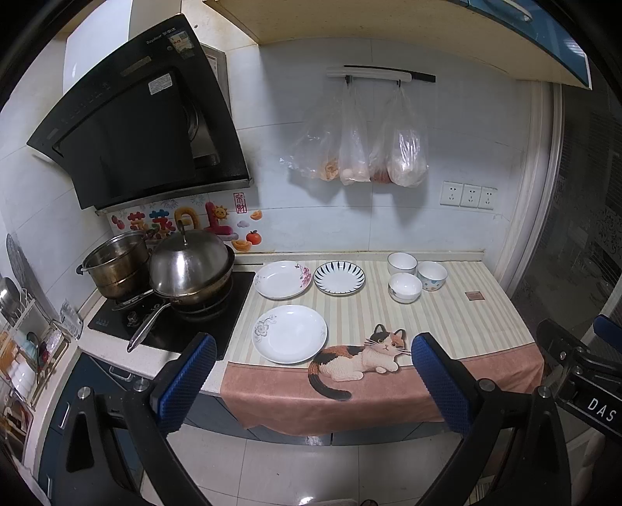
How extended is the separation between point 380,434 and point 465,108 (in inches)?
49.62

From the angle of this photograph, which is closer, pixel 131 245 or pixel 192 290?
pixel 192 290

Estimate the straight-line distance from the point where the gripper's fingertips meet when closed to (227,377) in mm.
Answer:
521

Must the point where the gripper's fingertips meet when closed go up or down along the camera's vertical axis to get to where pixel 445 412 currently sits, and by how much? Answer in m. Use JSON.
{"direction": "down", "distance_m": 0.028}

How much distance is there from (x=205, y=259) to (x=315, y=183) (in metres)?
0.42

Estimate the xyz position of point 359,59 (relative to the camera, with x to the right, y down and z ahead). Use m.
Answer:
(0.135, -0.601, 0.507)

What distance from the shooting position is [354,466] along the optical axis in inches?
32.86

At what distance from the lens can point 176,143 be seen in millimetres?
475

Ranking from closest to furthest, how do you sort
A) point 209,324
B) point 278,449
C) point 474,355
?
point 474,355, point 209,324, point 278,449

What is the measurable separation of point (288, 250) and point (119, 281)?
25.98 inches

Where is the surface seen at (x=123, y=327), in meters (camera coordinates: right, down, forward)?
(-0.690, 0.232, 0.644)

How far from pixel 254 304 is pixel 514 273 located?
1032mm

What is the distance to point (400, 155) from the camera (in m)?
0.57

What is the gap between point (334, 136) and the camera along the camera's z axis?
0.60m

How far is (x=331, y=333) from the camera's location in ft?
2.13

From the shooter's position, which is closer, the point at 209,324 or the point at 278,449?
the point at 209,324

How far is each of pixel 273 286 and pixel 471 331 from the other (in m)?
0.68

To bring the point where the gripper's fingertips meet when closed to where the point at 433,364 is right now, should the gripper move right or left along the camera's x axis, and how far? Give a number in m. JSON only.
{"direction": "right", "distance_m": 0.056}

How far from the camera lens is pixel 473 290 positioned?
2.447 ft

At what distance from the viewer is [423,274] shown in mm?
790

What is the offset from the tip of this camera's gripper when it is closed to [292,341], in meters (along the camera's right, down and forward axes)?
(-0.056, 0.178, 0.505)

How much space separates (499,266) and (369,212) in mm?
625

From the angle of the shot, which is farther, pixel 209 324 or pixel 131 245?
pixel 131 245

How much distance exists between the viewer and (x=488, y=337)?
57.1cm

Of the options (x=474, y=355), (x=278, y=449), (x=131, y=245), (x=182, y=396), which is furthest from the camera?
(x=278, y=449)

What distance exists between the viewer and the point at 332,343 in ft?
2.04

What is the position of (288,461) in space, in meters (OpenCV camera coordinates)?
(-0.122, 0.967, 0.876)
